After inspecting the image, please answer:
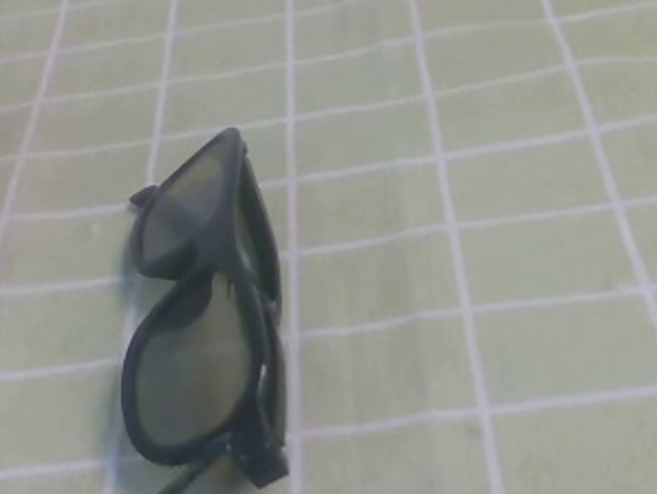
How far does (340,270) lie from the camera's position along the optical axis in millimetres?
389

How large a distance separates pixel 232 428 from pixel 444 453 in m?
0.052

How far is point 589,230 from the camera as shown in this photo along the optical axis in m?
0.386

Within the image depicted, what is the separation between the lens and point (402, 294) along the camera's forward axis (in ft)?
1.230

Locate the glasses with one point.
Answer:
(201, 327)

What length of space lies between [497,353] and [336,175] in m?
0.104

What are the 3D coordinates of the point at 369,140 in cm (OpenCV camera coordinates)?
(1.3, -3.5, 44.5)

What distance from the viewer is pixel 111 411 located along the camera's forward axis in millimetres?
352

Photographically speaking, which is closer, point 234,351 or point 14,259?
point 234,351

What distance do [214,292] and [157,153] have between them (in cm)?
11.2

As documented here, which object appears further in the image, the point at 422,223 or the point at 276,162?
the point at 276,162

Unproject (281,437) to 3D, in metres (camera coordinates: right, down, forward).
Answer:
(-0.012, 0.046, 0.322)

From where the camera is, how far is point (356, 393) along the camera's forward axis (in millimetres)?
344

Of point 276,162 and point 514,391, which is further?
point 276,162

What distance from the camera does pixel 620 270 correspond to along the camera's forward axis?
1.210 feet

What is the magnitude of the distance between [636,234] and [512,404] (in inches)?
3.00

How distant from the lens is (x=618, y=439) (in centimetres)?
31.7

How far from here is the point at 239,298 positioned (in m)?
0.353
